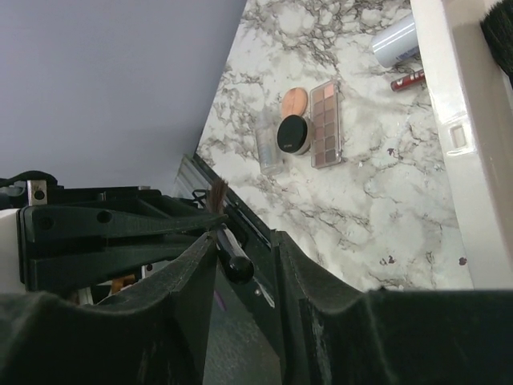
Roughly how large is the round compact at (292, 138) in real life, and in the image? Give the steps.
True size ≈ 6.1 cm
Opposite edges: (290, 153), (298, 115)
Size in pixels = √((298 - 290)² + (153 - 115)²) = 39 px
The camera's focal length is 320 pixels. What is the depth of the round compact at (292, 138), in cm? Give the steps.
Distance = focal length × true size / size in pixels = 320 × 6.1 / 39 = 50.1 cm
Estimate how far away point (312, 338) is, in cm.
5.1
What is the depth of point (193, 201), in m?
0.774
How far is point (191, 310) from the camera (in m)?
0.092
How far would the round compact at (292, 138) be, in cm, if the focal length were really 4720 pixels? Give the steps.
Distance = focal length × true size / size in pixels = 4720 × 6.1 / 39 = 738.3 cm
